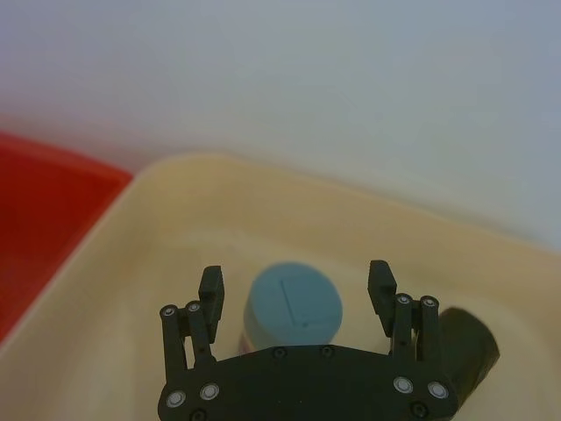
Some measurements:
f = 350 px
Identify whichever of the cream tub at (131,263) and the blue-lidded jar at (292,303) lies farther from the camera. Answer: My answer is the cream tub.
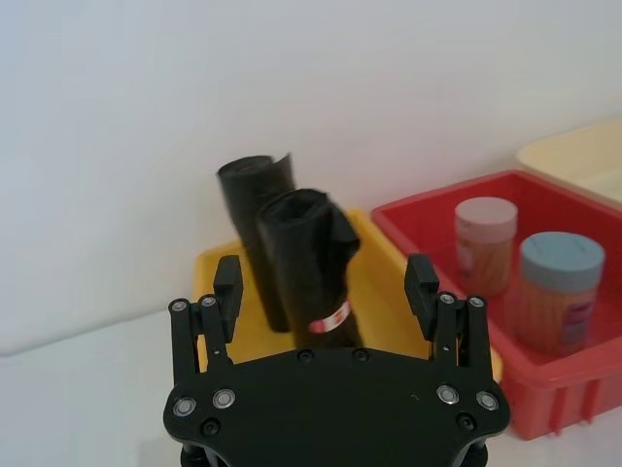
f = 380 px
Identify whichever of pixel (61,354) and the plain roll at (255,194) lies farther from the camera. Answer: My answer is pixel (61,354).
